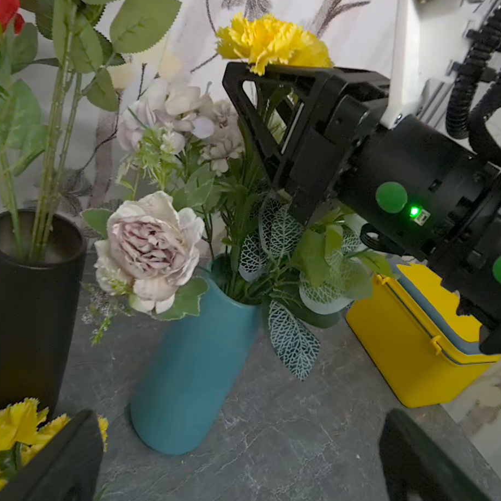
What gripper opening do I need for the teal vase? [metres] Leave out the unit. 0.082
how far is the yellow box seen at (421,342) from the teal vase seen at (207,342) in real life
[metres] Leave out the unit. 0.448
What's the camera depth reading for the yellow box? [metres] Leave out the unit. 0.614
